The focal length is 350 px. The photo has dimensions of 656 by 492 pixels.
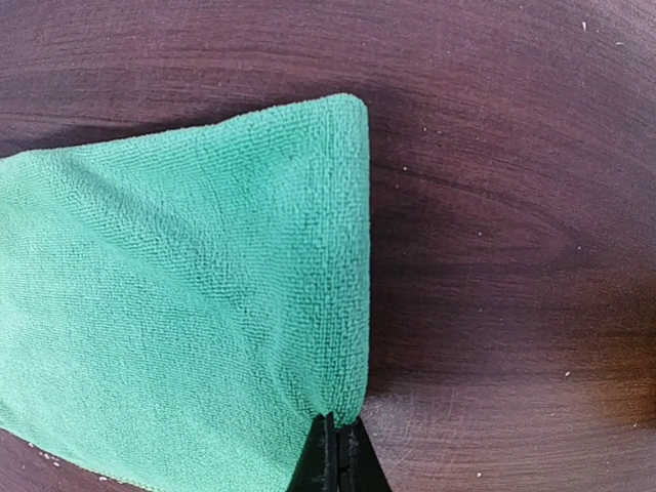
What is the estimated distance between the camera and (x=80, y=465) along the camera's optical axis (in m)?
0.123

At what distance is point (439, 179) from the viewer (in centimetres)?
11.9

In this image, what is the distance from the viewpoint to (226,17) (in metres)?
0.118

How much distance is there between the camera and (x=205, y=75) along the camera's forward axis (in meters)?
0.120

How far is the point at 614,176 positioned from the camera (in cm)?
11.6

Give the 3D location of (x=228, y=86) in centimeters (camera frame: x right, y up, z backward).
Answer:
(-4.0, 6.0, -12.0)

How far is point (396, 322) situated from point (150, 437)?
0.367ft

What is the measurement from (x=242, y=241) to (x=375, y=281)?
0.048m

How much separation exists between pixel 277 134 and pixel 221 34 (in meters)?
0.069

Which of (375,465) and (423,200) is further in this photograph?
(423,200)

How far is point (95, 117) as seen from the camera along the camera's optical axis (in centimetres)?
12.2

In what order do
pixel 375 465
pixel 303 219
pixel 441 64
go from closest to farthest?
pixel 375 465 → pixel 303 219 → pixel 441 64

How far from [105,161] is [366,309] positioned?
0.102 m

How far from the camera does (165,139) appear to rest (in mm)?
99

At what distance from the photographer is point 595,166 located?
0.382ft

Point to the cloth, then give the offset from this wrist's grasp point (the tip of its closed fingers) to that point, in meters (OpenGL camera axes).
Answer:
(186,288), offset (-0.051, 0.040, -0.017)

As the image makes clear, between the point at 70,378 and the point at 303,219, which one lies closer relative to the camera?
the point at 303,219

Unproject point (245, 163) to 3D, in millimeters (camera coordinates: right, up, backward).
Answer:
(-25, 23, -97)
